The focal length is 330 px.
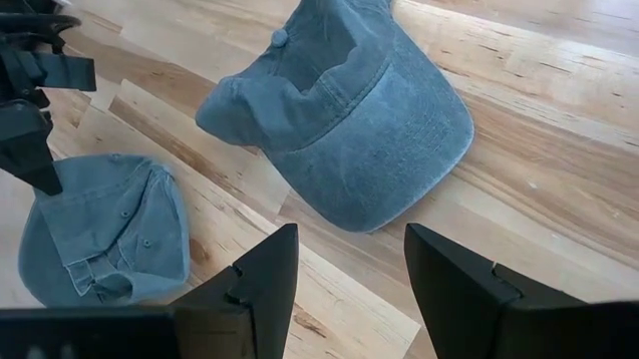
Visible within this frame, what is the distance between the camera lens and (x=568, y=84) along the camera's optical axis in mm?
223

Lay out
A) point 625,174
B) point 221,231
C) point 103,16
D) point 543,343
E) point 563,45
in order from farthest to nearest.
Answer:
point 103,16 → point 221,231 → point 563,45 → point 625,174 → point 543,343

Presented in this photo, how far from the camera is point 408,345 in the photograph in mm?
238

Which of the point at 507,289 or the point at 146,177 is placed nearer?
the point at 507,289

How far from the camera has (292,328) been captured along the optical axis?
10.74 inches

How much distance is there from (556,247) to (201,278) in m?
0.295

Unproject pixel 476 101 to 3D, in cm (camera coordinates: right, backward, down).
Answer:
(12.0, -24.4, -5.9)

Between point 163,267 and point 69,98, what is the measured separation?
0.971 feet

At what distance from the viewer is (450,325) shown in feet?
0.248

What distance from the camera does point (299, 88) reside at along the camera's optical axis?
285 millimetres

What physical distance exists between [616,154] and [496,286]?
219 mm

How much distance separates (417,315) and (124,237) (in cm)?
30.4

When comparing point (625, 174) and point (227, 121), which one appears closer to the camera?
point (625, 174)

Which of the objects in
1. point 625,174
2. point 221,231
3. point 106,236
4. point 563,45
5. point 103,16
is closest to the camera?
point 625,174

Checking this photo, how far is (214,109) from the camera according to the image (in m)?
0.281

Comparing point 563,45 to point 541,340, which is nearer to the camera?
point 541,340

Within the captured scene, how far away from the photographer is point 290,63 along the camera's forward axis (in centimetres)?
30.3

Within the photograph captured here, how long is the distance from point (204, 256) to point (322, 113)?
0.618 feet

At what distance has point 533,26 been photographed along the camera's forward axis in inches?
9.31

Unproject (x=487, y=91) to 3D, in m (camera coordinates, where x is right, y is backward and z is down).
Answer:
(0.127, -0.243, -0.066)

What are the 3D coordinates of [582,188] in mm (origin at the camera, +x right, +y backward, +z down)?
(176, -212, 6)

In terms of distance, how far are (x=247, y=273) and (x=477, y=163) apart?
21.7 centimetres

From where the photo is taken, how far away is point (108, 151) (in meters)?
0.395
